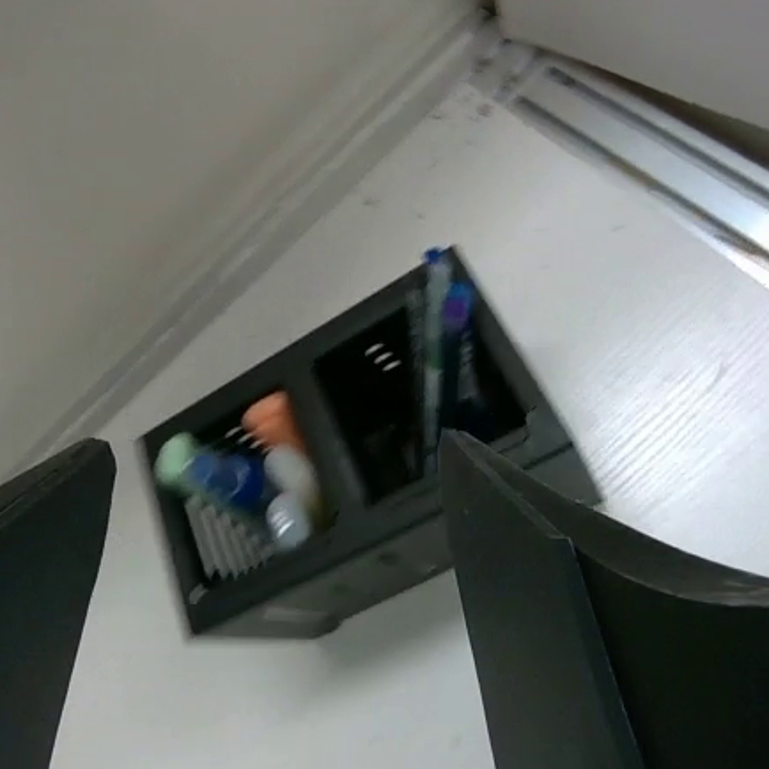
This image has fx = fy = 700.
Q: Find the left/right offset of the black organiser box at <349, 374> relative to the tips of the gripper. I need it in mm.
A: 31 millimetres right
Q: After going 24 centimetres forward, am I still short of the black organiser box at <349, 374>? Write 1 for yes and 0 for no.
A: 0
